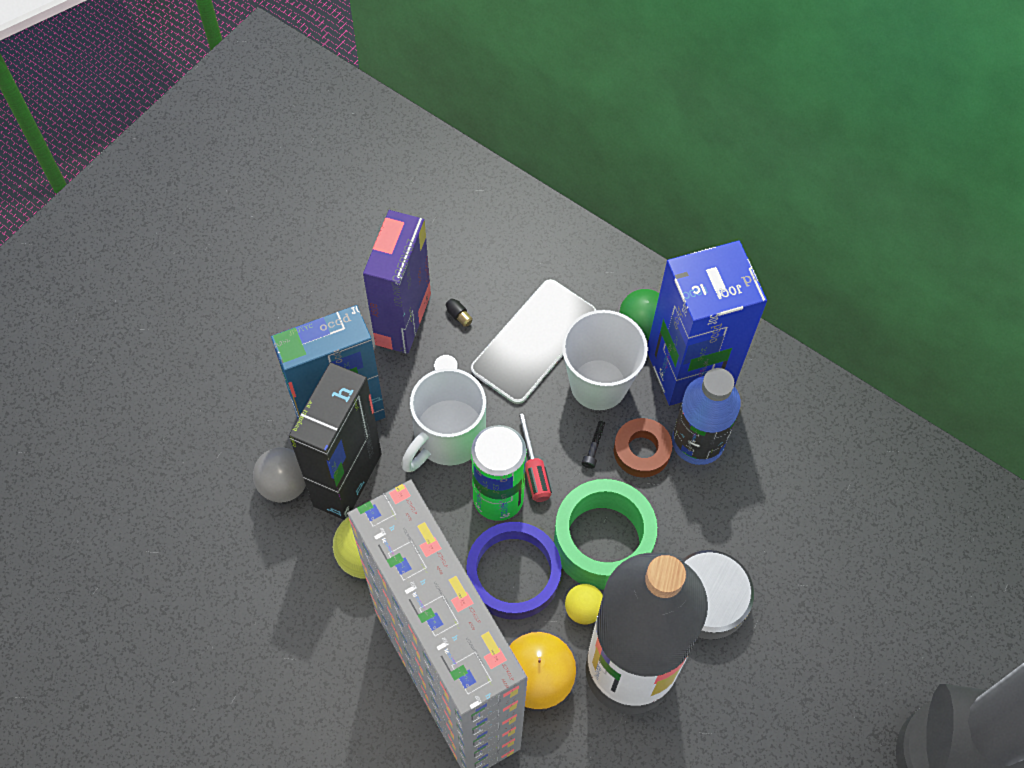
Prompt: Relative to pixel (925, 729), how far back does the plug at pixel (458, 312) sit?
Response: 0.21 m

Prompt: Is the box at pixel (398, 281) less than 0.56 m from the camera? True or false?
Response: false

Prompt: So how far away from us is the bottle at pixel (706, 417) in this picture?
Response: 1.31 m

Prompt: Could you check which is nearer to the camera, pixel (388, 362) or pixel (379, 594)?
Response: pixel (379, 594)

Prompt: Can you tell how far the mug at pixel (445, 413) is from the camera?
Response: 1.43 m

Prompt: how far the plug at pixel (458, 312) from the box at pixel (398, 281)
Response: 0.16 m

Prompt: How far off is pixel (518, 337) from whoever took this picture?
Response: 1.46 m

